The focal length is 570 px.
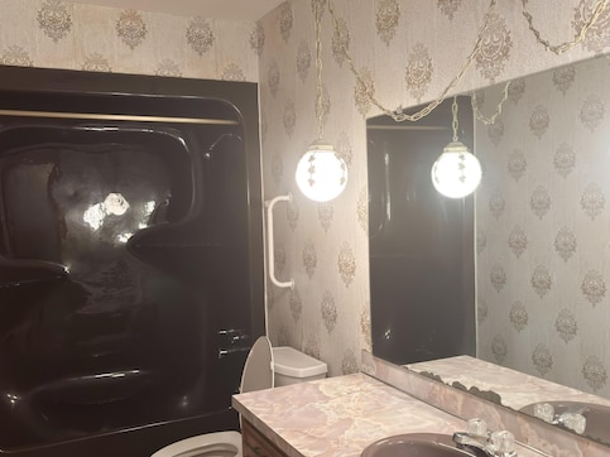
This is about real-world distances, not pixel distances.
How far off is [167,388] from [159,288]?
1.99 ft

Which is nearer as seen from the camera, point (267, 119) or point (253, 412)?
point (253, 412)

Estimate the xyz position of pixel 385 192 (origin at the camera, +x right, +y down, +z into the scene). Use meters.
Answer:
(0.31, -0.14, 2.22)

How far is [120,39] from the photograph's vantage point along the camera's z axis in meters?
3.04

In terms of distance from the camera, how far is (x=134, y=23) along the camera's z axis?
307 cm

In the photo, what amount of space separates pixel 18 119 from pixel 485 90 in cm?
243

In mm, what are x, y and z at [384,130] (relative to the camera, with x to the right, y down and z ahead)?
(307, -378, 2216)

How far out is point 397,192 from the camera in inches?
85.1

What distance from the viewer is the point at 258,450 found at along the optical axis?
193 cm

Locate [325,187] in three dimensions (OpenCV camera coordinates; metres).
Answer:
(0.08, -0.16, 2.18)

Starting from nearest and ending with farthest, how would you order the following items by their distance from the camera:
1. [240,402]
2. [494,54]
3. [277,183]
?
[494,54]
[240,402]
[277,183]

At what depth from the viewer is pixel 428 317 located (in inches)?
80.5

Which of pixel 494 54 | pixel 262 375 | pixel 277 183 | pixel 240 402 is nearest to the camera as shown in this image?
pixel 494 54

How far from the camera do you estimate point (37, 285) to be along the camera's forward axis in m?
3.13

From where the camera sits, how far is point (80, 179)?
3.27 metres

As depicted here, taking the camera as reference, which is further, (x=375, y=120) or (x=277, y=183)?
(x=277, y=183)

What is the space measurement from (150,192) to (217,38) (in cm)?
97

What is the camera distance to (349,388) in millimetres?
2168

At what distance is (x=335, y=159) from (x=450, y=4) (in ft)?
2.18

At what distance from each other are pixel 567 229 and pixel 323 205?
4.33 ft

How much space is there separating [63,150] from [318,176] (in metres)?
1.80

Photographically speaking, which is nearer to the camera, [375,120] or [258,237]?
[375,120]

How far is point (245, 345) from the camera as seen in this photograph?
341 cm
